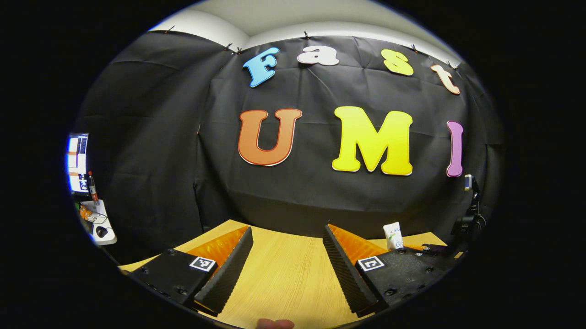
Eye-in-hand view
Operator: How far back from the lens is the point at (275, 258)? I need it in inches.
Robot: About 15.0in.
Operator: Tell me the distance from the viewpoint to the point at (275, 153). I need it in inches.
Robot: About 23.5in.
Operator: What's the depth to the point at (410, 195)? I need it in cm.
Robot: About 44.3cm.
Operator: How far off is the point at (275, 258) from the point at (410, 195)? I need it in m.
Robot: About 0.581m.
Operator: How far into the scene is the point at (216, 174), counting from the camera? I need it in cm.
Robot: About 63.5cm.
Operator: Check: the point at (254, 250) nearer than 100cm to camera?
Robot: Yep.
